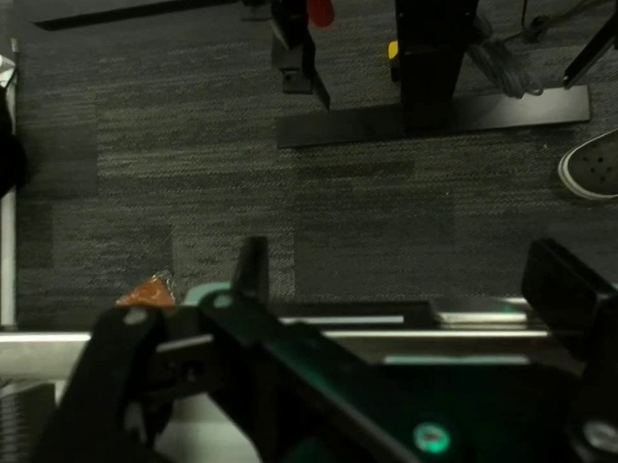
Q: Which is further into the scene, point [224, 141] or point [187, 362]? Tell me briefly.
A: Out of point [224, 141] and point [187, 362], the one further from the camera is point [224, 141].
Q: Could you work out the distance between point [458, 194] and point [284, 188] (inches)? Tell me briefly.
A: The actual distance between point [458, 194] and point [284, 188] is close to 17.0 inches.
Q: Say the depth of point [420, 204]. Measure in inches. Tell me briefly.
A: Point [420, 204] sits 45.4 inches from the camera.
Q: Given point [236, 315] and point [284, 188], return the one closer to the camera. Tell me briefly.
A: Between point [236, 315] and point [284, 188], the one closer to the camera is point [236, 315].
Q: Tell me which of point [458, 194] and point [114, 209] is more distant from the lens. Tell me briefly.
A: Of the pair point [458, 194] and point [114, 209], the one farther out is point [114, 209].
